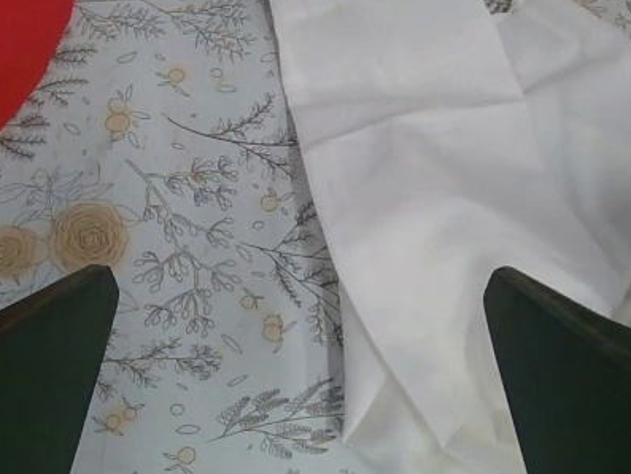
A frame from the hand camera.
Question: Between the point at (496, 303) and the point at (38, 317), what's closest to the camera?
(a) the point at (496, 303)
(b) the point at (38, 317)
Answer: (b)

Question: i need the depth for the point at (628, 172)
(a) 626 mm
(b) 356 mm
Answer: (b)

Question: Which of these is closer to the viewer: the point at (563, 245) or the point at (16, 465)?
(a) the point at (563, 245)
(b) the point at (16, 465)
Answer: (b)

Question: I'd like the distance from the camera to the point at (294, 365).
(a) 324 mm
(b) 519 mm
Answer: (a)

